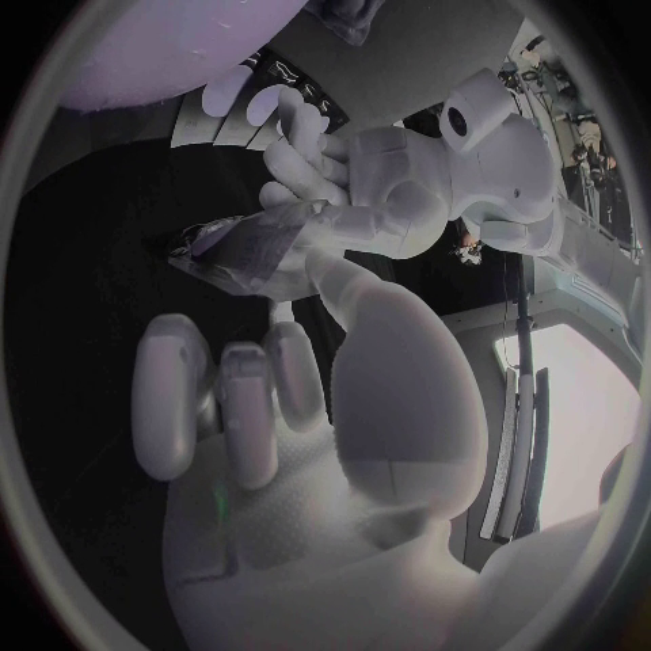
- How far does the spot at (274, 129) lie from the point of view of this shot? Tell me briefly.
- I'd say 26.5 cm.
